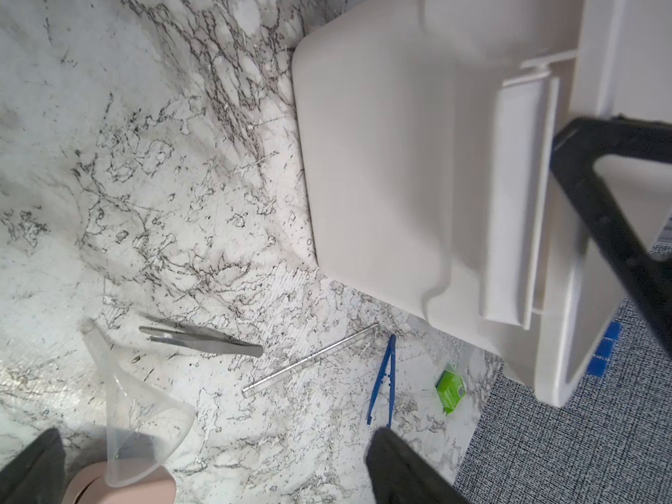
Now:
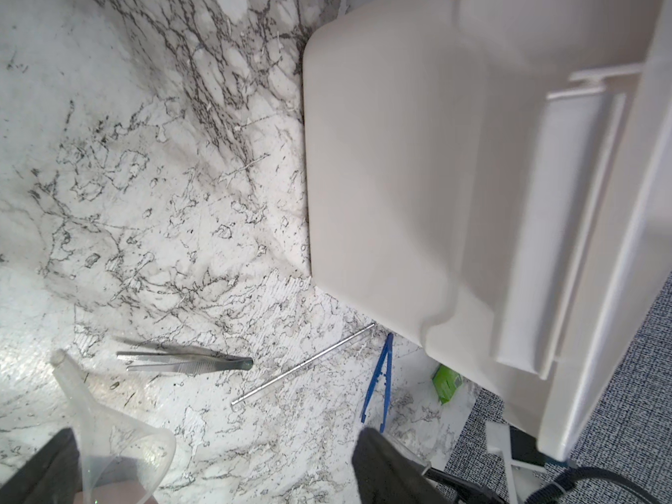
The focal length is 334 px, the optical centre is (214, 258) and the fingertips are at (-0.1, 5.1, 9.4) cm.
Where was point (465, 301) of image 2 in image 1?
[458, 272]
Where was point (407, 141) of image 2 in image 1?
[398, 132]
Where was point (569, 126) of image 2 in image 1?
[520, 109]
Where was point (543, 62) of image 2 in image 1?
[497, 55]
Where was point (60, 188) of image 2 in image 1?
[97, 168]
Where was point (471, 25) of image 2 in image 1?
[435, 27]
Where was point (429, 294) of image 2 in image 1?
[426, 270]
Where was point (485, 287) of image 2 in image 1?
[472, 256]
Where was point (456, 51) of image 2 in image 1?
[426, 50]
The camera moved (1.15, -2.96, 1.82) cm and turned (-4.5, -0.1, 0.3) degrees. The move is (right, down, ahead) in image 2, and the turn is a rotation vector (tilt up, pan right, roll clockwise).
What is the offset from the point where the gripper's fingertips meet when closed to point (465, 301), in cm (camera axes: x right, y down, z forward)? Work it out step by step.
Same point in image 1: (458, 272)
Lens distortion: small
Corrected for the turn = (458, 272) rotated by (4.5, 0.1, -0.3) degrees = (459, 244)
Shift in y = 244 - 301 = -57 px
Pixels from centre = 244 - 258 = -14 px
Depth = (focal length × move down - pixels from centre × move ahead) / shift = (334 × (-2.96) - (-14) × 1.82) / (-57) = (-988.64 - (-25.48)) / (-57) = -963.16 / (-57) = 16.9 cm
Right of the camera ≈ 12.7 cm
Down from the camera ≈ 2.0 cm
Offset = (right, down, depth) - fingertips = (12.7, 2.0, 16.9) - (-0.1, 5.1, 9.4) = (12.8, -3.1, 7.5) cm
Is that point where the fingertips would close? no
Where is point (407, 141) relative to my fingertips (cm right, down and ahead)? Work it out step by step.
Same point in image 1: (398, 132)
Lens distortion: small
Corrected for the turn = (398, 132) rotated by (4.5, 0.1, -0.3) degrees = (404, 100)
Shift in y = 100 - 141 = -41 px
Pixels from centre = 100 - 258 = -158 px
Depth = (focal length × move down - pixels from centre × move ahead) / shift = (334 × (-2.96) - (-158) × 1.82) / (-41) = (-988.64 - (-287.56)) / (-41) = -701.08 / (-41) = 17.1 cm
Right of the camera ≈ 9.9 cm
Down from the camera ≈ -5.6 cm
Offset = (right, down, depth) - fingertips = (9.9, -5.6, 17.1) - (-0.1, 5.1, 9.4) = (10.0, -10.7, 7.7) cm
Is that point where the fingertips would close? no
